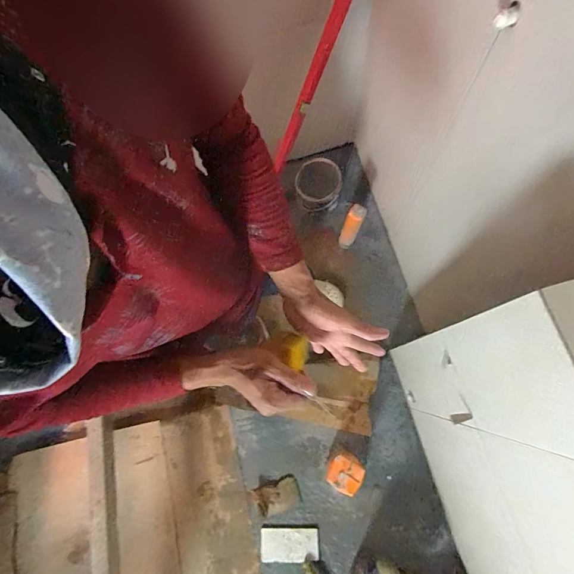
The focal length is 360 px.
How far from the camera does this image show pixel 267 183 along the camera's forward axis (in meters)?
0.430

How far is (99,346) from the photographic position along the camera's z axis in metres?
0.311

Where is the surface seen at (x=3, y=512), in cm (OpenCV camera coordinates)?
(-99.6, 79.3, 125.7)

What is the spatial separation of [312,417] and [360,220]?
0.718 meters

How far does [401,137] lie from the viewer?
129.4 centimetres

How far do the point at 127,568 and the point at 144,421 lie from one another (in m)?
0.466

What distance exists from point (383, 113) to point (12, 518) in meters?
1.948

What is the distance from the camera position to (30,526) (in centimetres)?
125.8

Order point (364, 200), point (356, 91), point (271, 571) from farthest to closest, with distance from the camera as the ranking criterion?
point (364, 200)
point (356, 91)
point (271, 571)

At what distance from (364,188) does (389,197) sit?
126 millimetres

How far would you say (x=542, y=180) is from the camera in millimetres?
981

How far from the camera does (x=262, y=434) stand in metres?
1.275

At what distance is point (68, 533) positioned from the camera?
127.1 cm

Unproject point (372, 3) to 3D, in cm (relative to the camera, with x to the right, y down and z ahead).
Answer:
(24.1, -80.0, 101.0)

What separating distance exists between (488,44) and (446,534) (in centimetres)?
143.9

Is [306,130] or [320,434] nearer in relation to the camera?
[320,434]

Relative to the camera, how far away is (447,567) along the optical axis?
110.3 centimetres

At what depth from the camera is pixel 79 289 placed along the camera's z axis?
0.174 metres

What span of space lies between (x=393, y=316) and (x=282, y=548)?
91.2cm

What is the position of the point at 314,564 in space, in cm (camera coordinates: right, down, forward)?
(9.2, 92.1, 118.5)

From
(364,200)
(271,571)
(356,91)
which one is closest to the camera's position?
(271,571)

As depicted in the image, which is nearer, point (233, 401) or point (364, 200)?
point (233, 401)

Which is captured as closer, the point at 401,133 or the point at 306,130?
the point at 401,133
